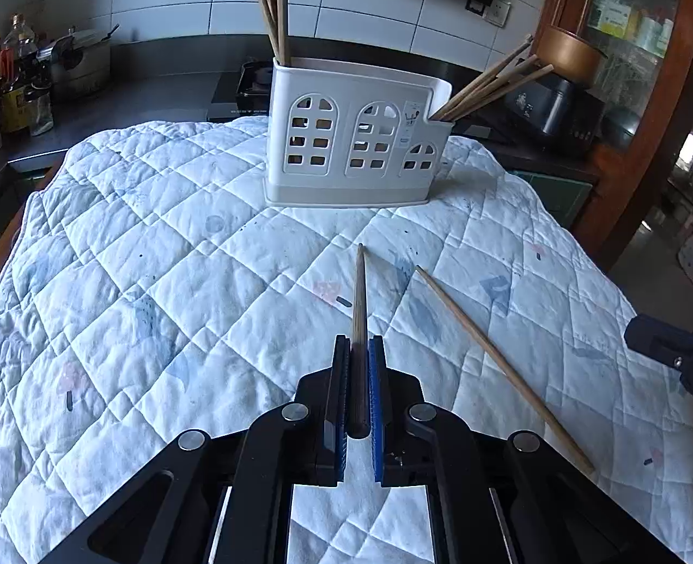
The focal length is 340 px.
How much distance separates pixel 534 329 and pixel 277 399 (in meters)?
0.23

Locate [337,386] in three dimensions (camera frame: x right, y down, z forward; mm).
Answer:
(-3, 30, 94)

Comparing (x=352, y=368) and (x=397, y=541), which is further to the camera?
(x=397, y=541)

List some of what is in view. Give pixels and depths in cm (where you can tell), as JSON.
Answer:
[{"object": "wooden cabinet", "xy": [646, 45]}, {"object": "light chopstick", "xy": [506, 365], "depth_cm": 23.8}, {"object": "dark chopstick", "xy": [358, 301]}, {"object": "white utensil holder", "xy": [357, 143], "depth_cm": 30.5}, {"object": "quilted cloth", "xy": [166, 290], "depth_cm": 23.6}]

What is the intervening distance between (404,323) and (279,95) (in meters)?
0.22

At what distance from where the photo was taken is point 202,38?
714mm

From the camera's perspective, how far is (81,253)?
241mm

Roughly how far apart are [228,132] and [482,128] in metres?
0.65

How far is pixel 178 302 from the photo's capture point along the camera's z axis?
231 millimetres

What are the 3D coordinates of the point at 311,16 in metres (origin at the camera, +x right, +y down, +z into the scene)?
(-0.115, -0.788, 0.770)

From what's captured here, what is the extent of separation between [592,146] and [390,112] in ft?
3.26

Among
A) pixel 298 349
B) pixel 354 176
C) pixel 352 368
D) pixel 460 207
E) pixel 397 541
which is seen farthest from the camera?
pixel 460 207

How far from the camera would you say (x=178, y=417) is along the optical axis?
0.566 ft

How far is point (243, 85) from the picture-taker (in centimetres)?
62.8

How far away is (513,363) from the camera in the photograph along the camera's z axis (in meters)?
0.24

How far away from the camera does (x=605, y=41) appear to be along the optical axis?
0.68m

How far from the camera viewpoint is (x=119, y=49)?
24.82 inches

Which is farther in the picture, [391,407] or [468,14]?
[468,14]
